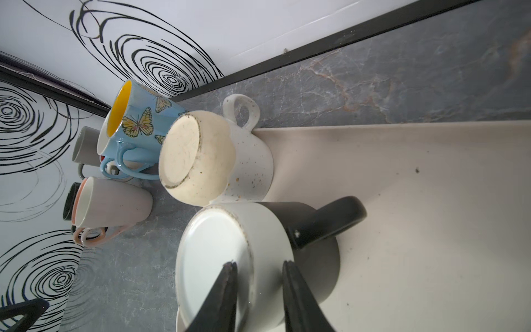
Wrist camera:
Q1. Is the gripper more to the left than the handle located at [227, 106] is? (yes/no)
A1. no

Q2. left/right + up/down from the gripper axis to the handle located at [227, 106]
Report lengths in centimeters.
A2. 3.2 centimeters left / 5.0 centimeters up

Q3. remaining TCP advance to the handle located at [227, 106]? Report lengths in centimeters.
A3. 14.5 centimeters

